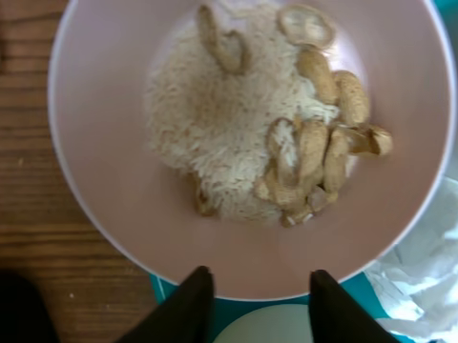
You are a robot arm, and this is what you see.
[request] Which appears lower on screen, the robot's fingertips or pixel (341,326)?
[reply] Pixel (341,326) is lower in the 2D image.
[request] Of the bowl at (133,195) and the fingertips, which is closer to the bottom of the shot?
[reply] The fingertips are closer to the bottom edge than the bowl at (133,195).
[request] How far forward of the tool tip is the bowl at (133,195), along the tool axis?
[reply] 31 mm or so.
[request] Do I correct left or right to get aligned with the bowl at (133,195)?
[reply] Looks like left.
